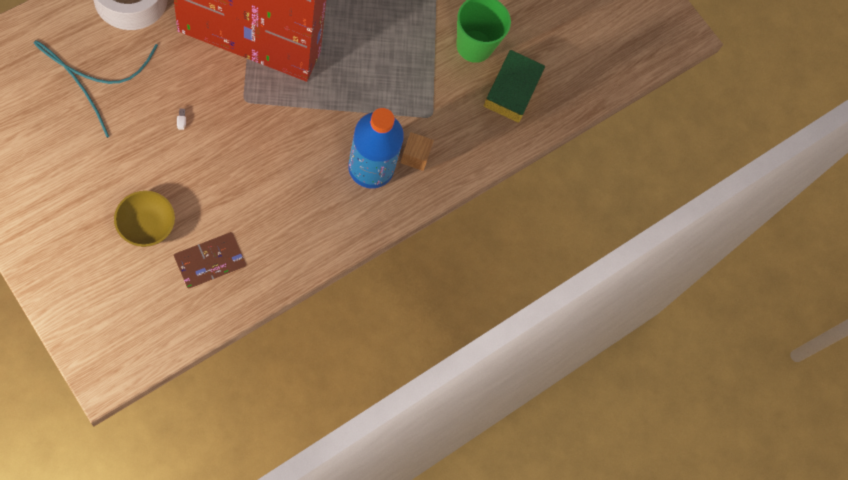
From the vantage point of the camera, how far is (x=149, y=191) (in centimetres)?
160.8

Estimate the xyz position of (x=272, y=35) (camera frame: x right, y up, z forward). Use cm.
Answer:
(-20.9, 28.2, 163.1)

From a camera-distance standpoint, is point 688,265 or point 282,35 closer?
point 282,35

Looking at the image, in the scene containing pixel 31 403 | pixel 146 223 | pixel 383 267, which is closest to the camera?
pixel 146 223

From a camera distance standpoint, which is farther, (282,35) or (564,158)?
(564,158)

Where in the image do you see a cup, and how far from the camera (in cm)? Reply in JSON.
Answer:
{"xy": [481, 27], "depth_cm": 177.6}

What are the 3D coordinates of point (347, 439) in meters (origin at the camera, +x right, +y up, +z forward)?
(-0.072, -0.187, 1.111)

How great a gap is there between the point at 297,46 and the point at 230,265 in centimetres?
31.6

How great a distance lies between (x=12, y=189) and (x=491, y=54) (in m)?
0.715

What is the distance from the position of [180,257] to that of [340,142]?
0.282m

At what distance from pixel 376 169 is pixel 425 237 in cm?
93.5

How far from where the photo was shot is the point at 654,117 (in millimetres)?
2717

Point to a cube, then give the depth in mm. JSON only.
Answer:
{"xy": [416, 151], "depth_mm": 1672}

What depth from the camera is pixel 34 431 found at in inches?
90.59

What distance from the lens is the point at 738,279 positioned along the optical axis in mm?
2611

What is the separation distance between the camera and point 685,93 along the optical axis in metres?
2.749

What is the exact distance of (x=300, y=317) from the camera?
244.8 centimetres

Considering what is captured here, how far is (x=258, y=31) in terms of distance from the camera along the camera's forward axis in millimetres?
1634

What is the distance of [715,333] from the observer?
8.402 feet
